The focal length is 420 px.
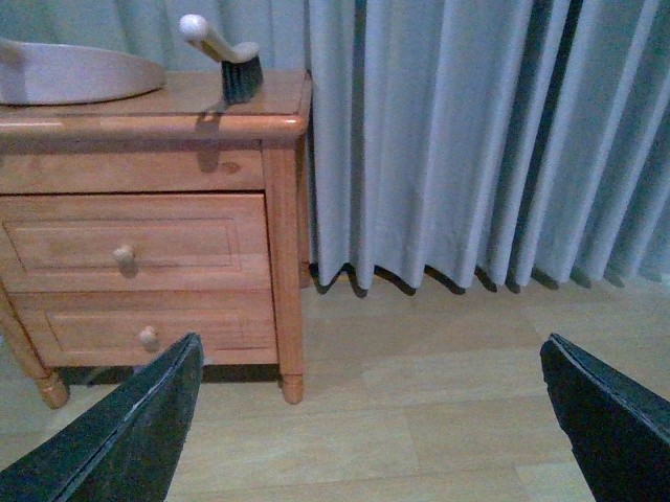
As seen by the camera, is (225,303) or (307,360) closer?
(225,303)

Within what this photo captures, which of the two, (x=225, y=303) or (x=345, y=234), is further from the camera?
(x=345, y=234)

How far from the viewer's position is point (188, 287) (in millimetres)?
582

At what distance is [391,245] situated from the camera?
93.2 centimetres

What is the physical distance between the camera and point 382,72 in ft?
2.478

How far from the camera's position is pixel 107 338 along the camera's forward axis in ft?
2.063

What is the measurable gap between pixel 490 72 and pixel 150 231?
645 mm

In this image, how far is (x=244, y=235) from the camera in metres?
0.552

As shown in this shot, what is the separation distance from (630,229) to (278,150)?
2.795 ft

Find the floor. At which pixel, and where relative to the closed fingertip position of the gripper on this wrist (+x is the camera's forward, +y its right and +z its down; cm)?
(419, 418), offset (63.9, 14.2, 26.8)

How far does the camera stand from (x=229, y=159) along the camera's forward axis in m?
0.499

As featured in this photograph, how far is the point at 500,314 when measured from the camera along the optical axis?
38.88 inches

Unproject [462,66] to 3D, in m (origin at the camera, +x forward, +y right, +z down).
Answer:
(0.768, 0.236, -0.352)

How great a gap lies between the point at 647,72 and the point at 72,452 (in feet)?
3.314

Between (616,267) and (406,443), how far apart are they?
685 millimetres

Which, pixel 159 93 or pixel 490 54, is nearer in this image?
pixel 159 93

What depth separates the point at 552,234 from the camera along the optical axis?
36.61 inches

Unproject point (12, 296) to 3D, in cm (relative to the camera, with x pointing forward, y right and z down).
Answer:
(58.1, -45.5, 5.7)
